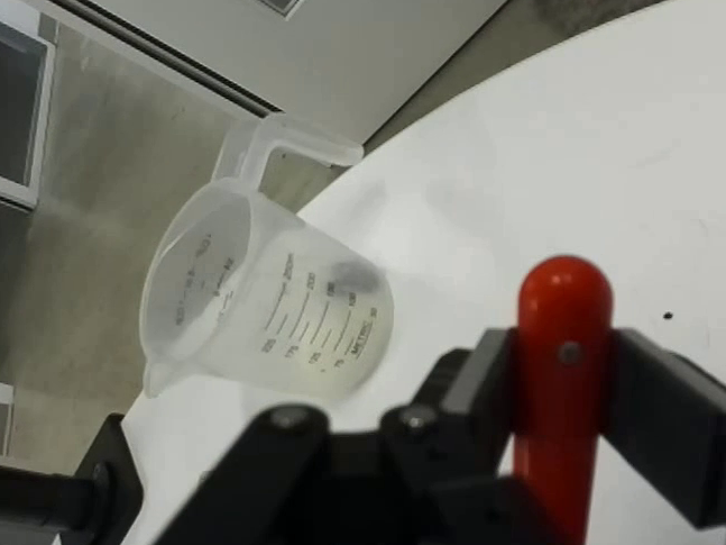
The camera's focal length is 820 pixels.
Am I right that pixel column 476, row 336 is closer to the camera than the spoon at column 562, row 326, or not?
No.

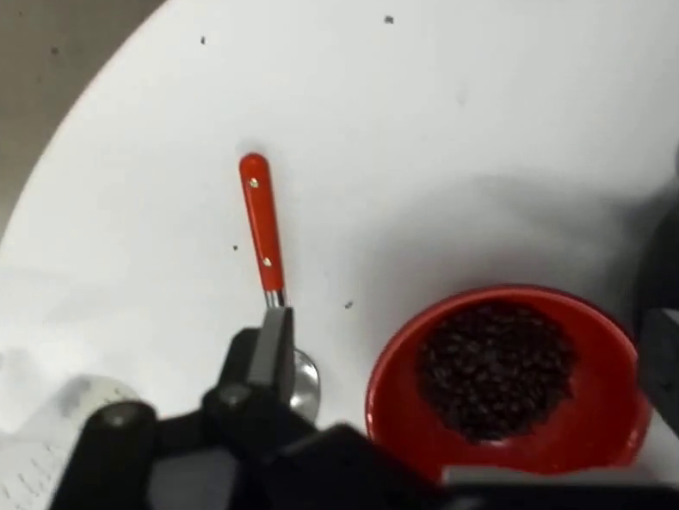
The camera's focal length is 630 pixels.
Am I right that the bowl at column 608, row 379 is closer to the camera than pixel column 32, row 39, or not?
Yes.

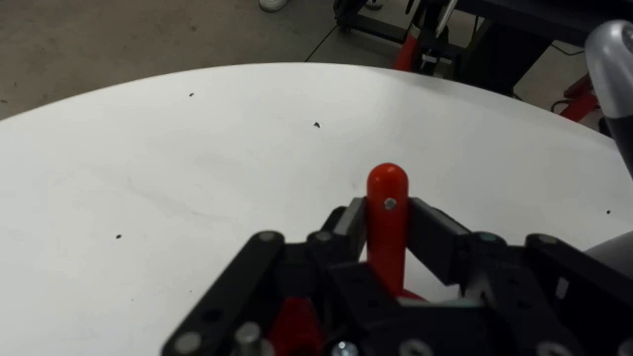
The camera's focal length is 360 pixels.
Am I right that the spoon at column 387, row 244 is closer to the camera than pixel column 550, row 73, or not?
Yes.

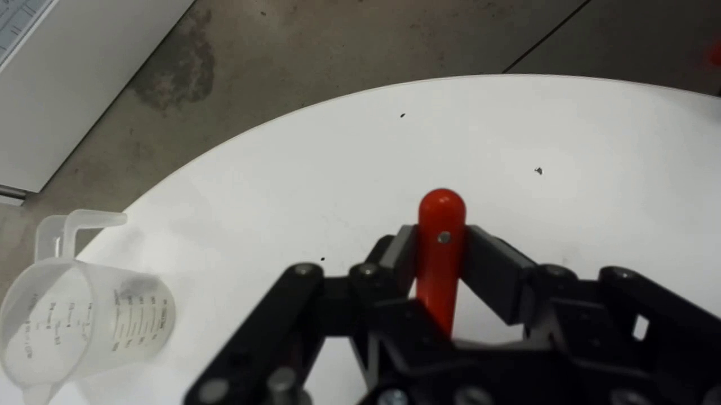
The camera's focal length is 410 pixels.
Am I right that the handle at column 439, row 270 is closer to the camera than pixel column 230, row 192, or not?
Yes.

